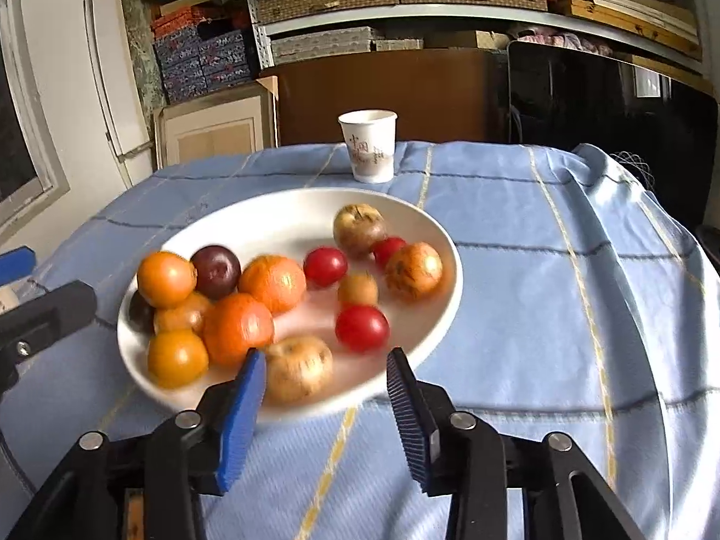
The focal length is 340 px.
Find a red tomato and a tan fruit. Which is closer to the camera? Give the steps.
Red tomato: at (360, 327), depth ≈ 18.9 cm
Tan fruit: at (357, 289), depth ≈ 21.6 cm
Depths: 18.9 < 21.6
Answer: red tomato
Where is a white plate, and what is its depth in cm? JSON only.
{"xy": [290, 222], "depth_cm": 33.5}
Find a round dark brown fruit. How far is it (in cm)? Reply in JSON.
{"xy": [216, 265], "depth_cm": 22.1}
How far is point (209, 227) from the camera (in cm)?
32.0
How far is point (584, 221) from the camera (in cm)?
28.1
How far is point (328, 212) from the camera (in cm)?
33.1
